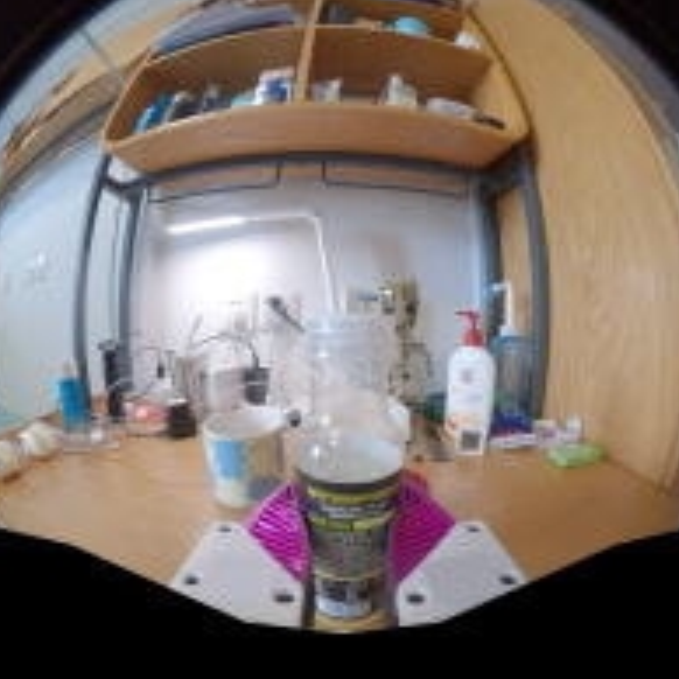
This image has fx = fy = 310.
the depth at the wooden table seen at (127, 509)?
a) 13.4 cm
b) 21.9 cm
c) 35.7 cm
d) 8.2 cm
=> b
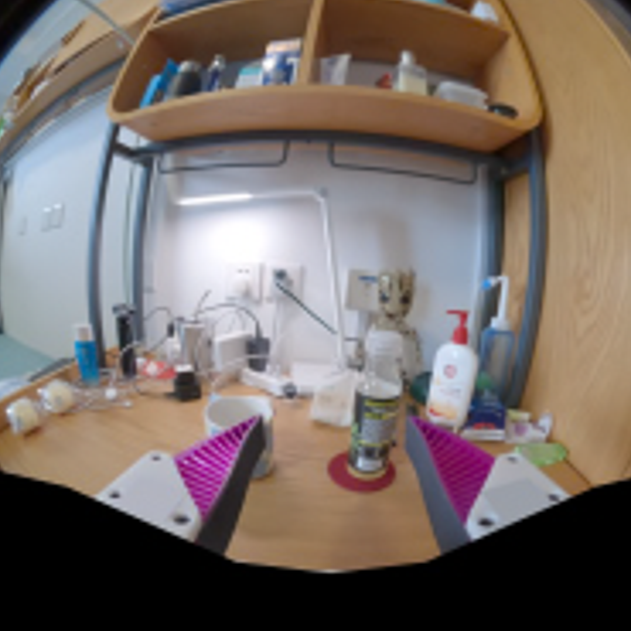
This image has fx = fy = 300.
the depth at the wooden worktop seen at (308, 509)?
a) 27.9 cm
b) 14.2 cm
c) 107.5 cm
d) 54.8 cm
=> a
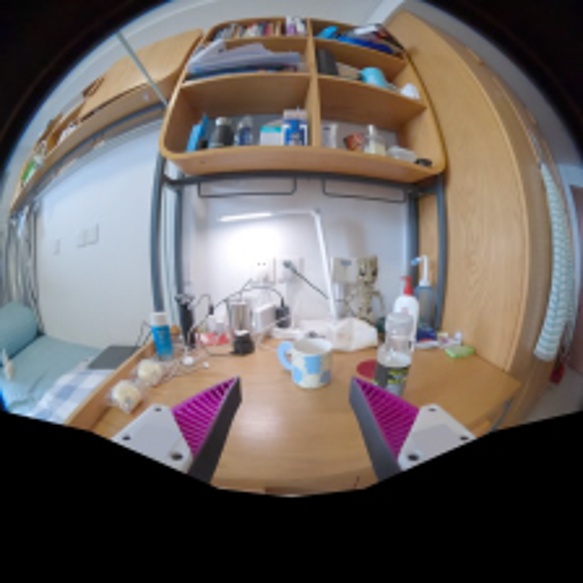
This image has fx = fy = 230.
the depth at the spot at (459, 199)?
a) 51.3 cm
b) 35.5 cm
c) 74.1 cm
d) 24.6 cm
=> a
